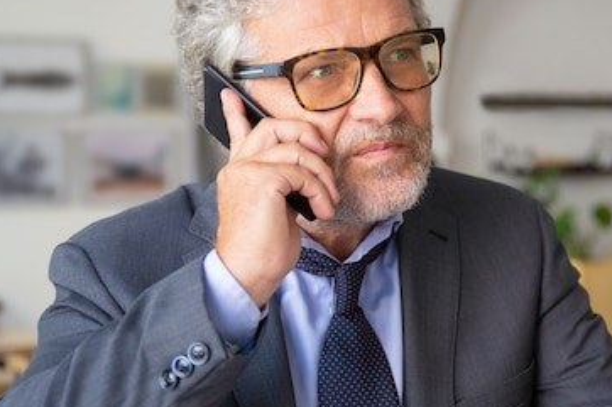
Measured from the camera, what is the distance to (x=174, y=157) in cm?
905

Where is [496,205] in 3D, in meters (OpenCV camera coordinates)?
(0.29, 0.00, 2.07)

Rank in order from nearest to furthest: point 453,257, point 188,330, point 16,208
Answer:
point 188,330, point 453,257, point 16,208

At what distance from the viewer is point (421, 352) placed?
187 cm

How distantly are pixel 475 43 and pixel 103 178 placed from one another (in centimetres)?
266

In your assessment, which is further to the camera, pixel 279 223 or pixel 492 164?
pixel 492 164

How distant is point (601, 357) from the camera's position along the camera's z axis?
6.39 feet

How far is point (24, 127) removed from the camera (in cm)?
868

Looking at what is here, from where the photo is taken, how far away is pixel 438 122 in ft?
30.2

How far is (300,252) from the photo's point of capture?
174 cm

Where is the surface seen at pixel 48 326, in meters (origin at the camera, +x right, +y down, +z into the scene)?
(-0.33, 0.16, 1.78)

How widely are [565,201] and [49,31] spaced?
3674mm

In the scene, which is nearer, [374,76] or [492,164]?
[374,76]

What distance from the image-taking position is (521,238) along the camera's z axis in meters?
2.01

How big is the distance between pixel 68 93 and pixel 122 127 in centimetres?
42

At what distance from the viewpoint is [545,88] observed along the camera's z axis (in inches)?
380

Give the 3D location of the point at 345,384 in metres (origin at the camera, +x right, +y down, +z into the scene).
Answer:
(0.05, 0.24, 1.84)

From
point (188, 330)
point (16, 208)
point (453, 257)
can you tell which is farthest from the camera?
point (16, 208)

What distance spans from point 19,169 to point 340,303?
23.1ft

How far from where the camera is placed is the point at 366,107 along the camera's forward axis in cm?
176

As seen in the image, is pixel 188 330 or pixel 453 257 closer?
pixel 188 330

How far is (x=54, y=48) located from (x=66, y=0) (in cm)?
31

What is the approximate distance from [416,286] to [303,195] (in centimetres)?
34
